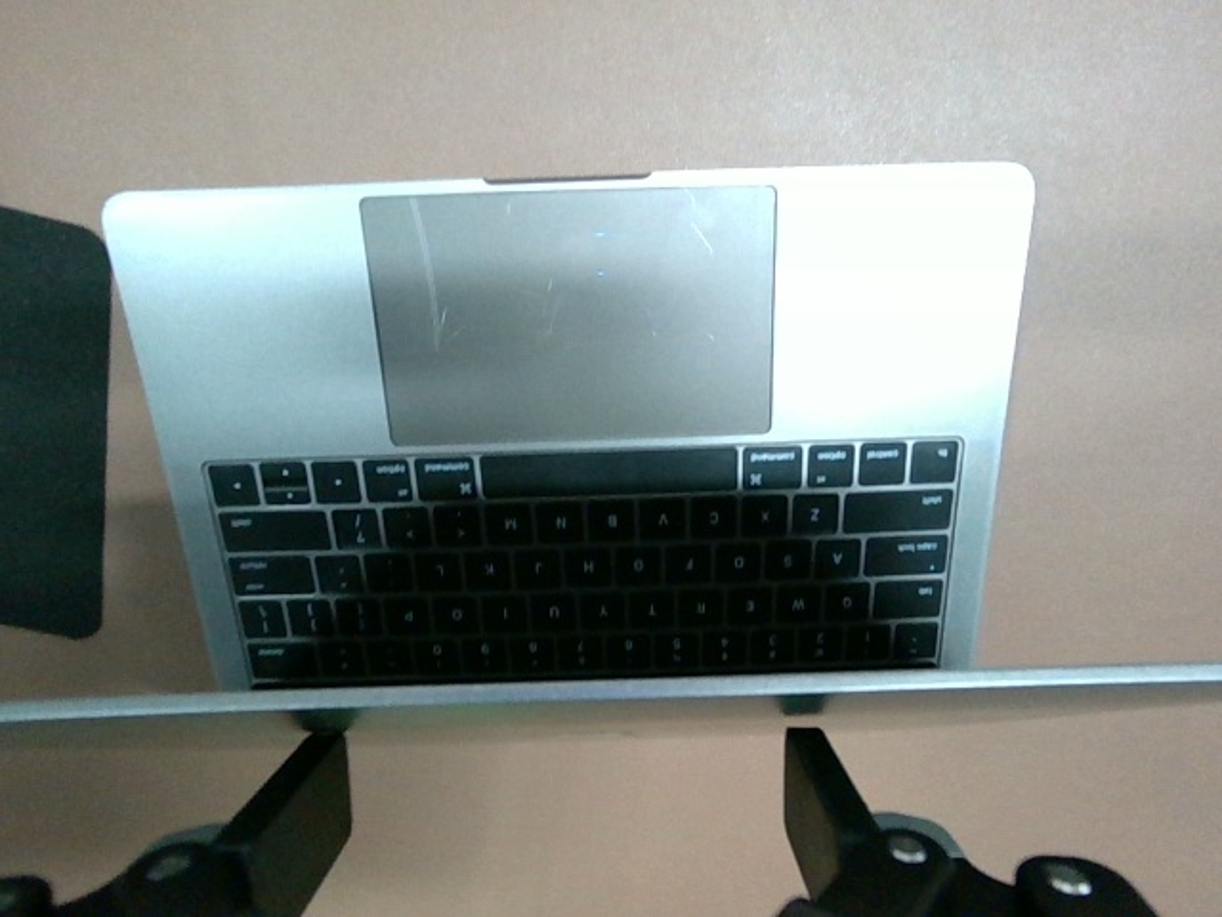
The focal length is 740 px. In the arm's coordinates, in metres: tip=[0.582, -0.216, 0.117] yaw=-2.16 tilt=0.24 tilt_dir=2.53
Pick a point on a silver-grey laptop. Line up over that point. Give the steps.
Silver-grey laptop: at (634, 434)
Where the gripper would land: (589, 534)
Error right in the image ≈ 0.018 m
Error up in the image ≈ 0.038 m
Image right, in the arm's axes = (cos(yaw), sin(yaw)) = (cos(-2.16), sin(-2.16)) = (-0.556, -0.831)
Image up, in the arm's axes = (-sin(yaw), cos(yaw)) = (0.831, -0.556)
Move = error right × image right + error up × image up = 0.018 × (-0.556, -0.831) + 0.038 × (0.831, -0.556) = (0.022, -0.036) m
New position = tip + move = (0.582, -0.216) + (0.022, -0.036) = (0.604, -0.252) m
Distance to move = √(0.022² + (-0.036)²) = 0.042 m
Lined up already (within 0.02 m)? 0.042 ≥ 0.02, so no
